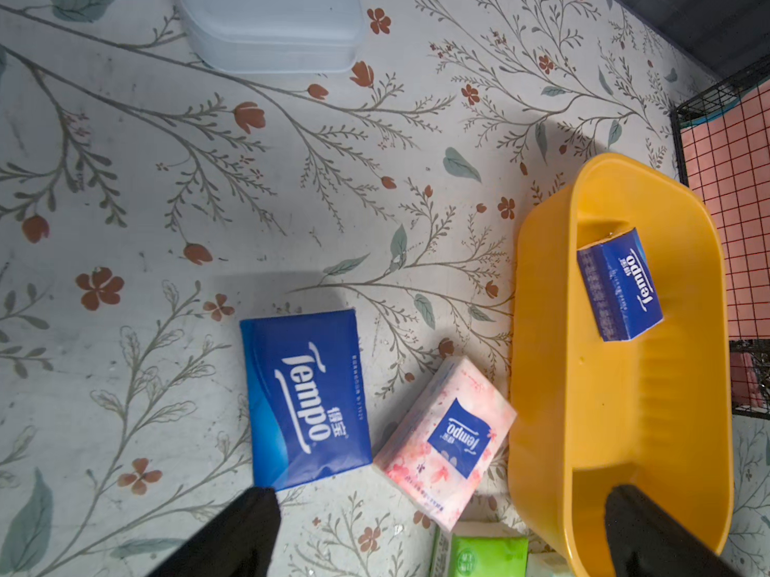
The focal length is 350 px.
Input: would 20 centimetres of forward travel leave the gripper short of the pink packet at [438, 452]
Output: No.
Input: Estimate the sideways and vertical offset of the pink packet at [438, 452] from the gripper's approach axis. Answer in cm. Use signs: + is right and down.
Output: 0.1, 6.2
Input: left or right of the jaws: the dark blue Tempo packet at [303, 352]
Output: left
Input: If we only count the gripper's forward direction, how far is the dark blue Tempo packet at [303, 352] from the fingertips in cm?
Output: 7.3
